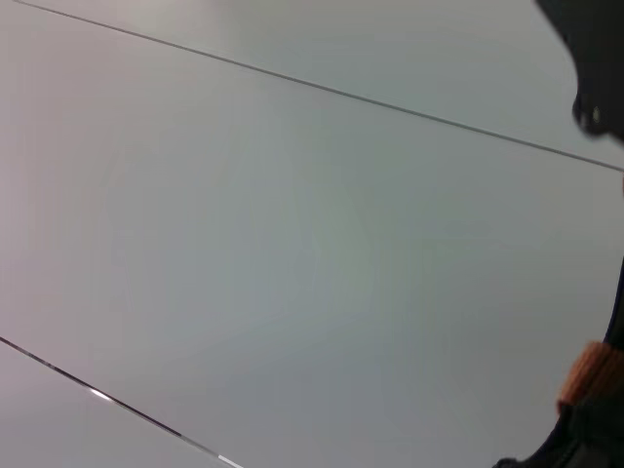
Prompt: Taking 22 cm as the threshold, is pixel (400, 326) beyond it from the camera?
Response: Yep.

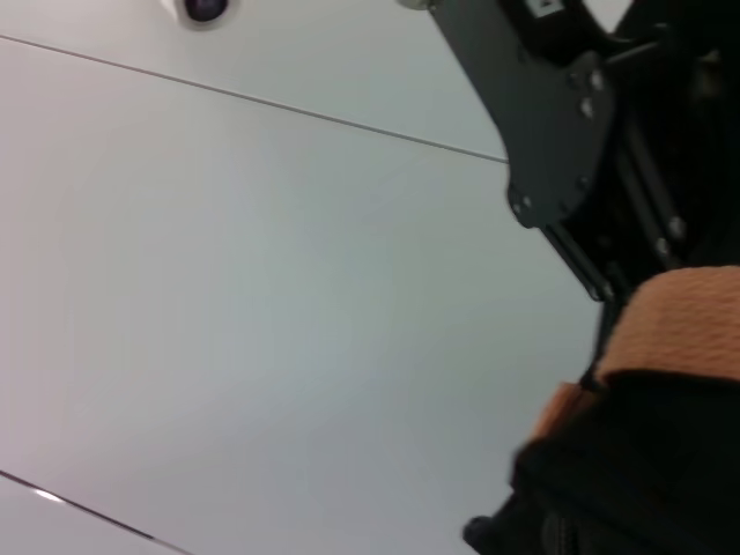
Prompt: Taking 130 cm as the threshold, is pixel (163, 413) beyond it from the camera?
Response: Nope.

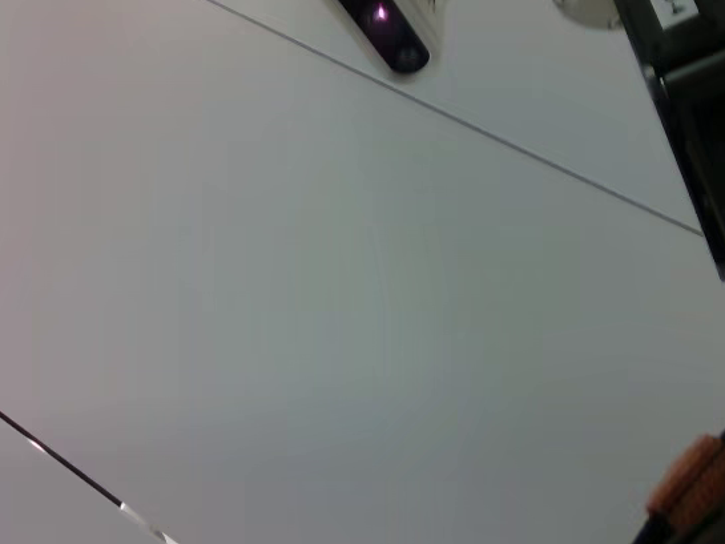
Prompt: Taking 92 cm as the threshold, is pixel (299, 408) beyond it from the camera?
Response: Nope.

